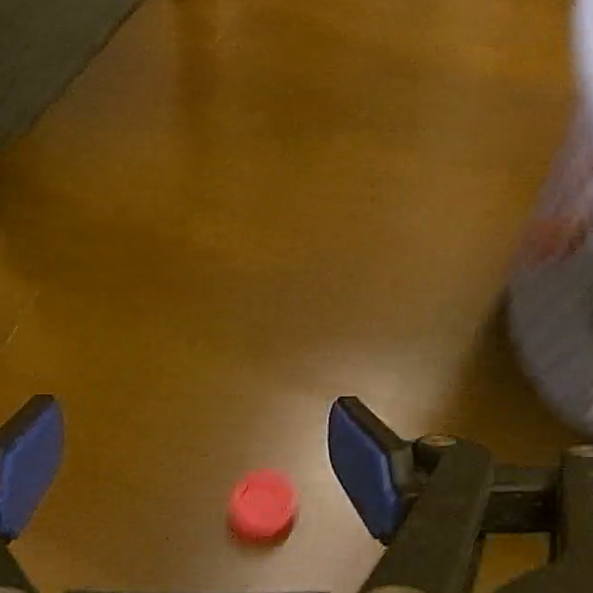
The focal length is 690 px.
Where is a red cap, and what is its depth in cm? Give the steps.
Position in the image: (263, 502)
Edge pixels: (228, 506), (296, 506)
Size in pixels = 296 - 228 = 68 px
Actual size ~ 3.2 cm
Distance from the camera = focal length * actual size / size in pixels = 690 * 3.2 / 68 = 32.5 cm
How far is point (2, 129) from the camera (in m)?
0.530
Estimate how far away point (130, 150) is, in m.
0.508
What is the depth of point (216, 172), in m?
0.487
